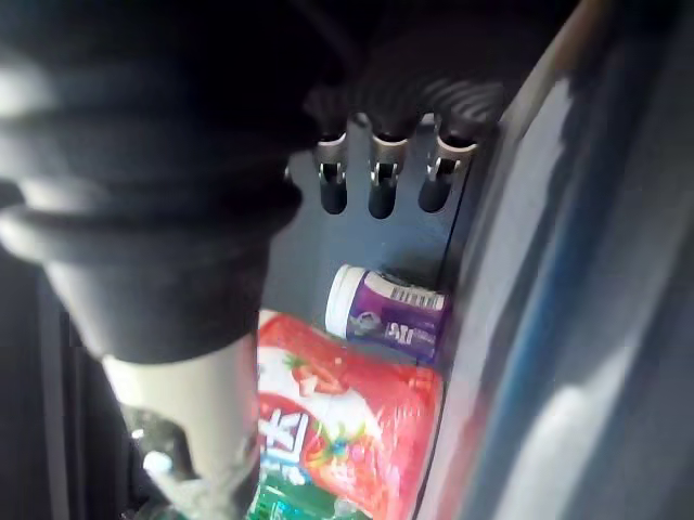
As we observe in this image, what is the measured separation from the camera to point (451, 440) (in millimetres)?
125

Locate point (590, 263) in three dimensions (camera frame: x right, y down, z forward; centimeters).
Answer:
(4.9, -0.2, 6.3)

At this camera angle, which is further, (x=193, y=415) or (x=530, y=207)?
(x=530, y=207)

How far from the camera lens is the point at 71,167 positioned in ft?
0.143

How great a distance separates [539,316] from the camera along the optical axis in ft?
0.247

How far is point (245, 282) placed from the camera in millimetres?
62

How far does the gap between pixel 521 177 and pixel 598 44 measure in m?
0.053

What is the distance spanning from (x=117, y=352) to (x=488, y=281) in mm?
123

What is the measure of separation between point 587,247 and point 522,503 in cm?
5.7

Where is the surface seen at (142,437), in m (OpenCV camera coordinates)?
(-0.042, 0.035, 0.070)

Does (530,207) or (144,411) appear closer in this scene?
(144,411)

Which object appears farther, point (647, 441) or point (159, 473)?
point (159, 473)

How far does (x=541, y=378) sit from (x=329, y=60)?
2.99 inches

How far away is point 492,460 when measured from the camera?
84 mm

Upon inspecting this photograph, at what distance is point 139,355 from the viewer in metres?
0.061

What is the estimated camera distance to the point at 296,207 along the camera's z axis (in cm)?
6.3

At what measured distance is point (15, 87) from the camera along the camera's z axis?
38 millimetres

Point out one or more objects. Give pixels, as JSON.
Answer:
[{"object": "purple gum bottle", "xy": [385, 309]}, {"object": "red gum canister", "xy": [347, 434]}]
